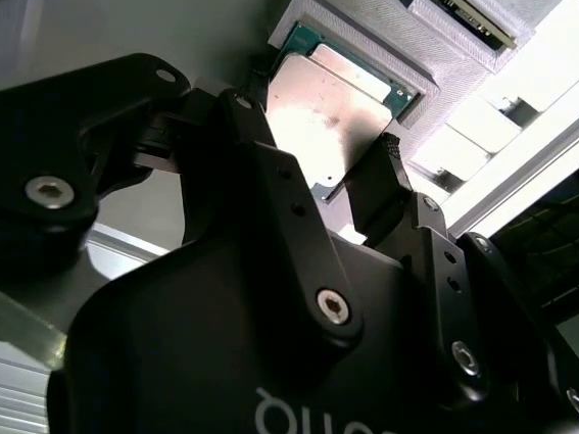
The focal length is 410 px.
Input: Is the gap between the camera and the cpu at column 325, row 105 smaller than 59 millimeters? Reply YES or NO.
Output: NO
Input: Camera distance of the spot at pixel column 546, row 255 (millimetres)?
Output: 1388 millimeters
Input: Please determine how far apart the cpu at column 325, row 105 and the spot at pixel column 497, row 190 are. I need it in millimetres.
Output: 100 millimeters
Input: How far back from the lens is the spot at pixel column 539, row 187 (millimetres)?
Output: 184 millimeters
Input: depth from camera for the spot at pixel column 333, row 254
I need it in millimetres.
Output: 81 millimeters
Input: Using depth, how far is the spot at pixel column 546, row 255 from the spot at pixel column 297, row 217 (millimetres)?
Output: 1581 millimeters
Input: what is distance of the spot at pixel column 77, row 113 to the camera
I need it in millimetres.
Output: 81 millimeters
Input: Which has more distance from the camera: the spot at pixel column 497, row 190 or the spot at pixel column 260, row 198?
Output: the spot at pixel column 497, row 190
